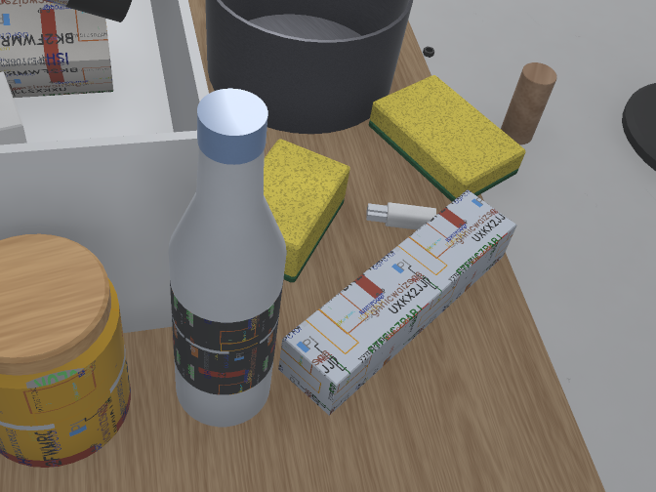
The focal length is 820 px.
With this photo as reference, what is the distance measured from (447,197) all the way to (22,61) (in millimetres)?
338

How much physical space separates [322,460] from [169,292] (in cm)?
14.2

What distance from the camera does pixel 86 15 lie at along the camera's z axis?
24.47 inches

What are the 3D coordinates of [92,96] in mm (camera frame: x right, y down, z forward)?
(-194, -124, 680)

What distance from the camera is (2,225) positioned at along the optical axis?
17.33 inches

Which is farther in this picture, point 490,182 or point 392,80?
point 392,80

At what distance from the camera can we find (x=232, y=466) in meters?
0.49

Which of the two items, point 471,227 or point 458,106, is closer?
point 471,227

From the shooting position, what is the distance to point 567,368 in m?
0.57

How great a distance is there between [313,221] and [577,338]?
0.677ft

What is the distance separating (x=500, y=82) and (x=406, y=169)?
159mm

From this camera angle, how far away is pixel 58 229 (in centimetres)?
45.3

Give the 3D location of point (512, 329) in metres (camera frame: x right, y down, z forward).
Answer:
(0.132, 0.059, 0.581)

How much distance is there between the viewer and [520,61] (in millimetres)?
787

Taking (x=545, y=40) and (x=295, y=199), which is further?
(x=545, y=40)

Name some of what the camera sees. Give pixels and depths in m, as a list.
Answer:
- jar (38, 348): 0.397 m
- sponge (445, 138): 0.662 m
- box (393, 301): 0.537 m
- plug (400, 215): 0.620 m

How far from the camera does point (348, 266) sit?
23.66 inches

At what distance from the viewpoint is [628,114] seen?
73.0cm
